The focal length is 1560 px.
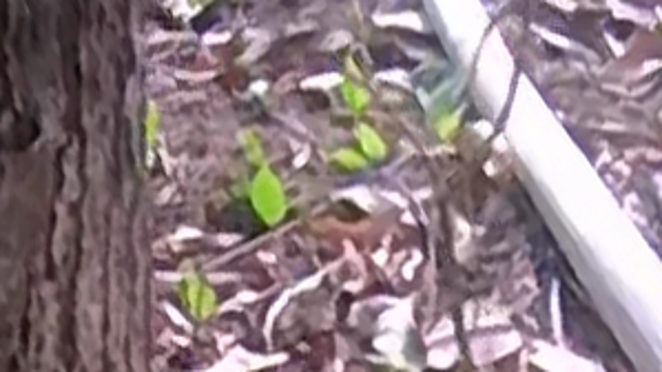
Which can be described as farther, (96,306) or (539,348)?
(539,348)

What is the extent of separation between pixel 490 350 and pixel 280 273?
0.531 feet

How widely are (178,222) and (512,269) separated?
9.40 inches

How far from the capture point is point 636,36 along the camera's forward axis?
136.2 cm

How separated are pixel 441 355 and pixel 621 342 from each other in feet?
0.35

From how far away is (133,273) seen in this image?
62.6 cm

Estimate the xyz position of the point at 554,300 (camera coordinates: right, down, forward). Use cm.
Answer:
(14.4, 7.4, 101.4)

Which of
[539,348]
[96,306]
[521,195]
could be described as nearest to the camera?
[96,306]

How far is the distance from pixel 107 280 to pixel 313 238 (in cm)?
47.3

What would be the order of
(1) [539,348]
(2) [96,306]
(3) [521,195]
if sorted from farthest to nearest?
(3) [521,195] > (1) [539,348] > (2) [96,306]

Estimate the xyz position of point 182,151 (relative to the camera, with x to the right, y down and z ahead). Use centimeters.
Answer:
(-11.7, -2.7, 122.4)

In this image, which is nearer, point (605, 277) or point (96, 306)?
point (96, 306)

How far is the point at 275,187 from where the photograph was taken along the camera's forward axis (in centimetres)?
109.6

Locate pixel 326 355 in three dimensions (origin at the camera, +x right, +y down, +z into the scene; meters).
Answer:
(-0.003, 0.102, 0.937)

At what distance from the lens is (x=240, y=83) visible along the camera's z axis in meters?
1.34

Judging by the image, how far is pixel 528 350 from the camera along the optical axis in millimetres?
952

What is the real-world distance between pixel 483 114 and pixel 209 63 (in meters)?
0.36

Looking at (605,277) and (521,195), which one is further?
(521,195)

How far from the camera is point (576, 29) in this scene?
1397 mm

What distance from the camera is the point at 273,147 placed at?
3.904 ft

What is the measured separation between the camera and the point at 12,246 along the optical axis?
56.9 centimetres

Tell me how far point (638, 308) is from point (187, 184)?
0.40 metres

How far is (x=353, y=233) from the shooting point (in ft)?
3.54
